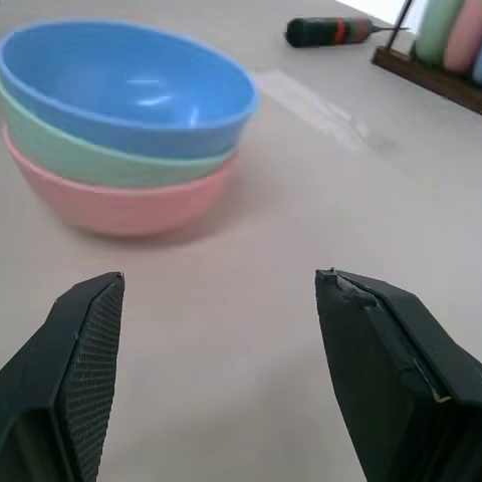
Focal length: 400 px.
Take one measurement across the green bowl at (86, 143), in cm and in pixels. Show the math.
True span ~ 9.8 cm
Edge pixels: (3, 117), (195, 177)
Span in pixels = sqrt((195 - 3)**2 + (177 - 117)**2) = 201 px
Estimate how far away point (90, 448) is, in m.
0.069
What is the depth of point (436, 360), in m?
0.060
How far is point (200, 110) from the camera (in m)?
0.261
